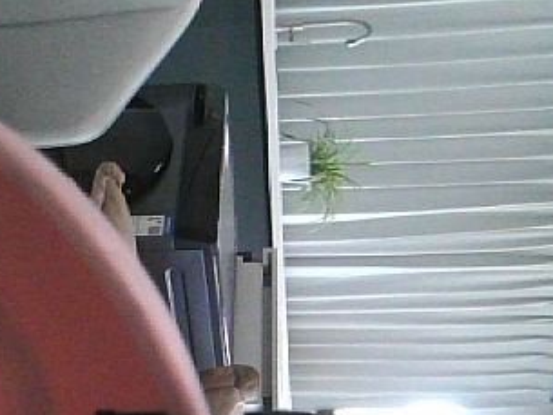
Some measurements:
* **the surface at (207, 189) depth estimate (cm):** 182
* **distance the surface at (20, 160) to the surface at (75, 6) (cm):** 97
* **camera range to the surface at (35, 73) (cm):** 103
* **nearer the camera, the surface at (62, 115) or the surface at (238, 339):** surface at (62, 115)
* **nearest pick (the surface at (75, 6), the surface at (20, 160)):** surface at (20, 160)
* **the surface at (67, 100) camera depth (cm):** 105
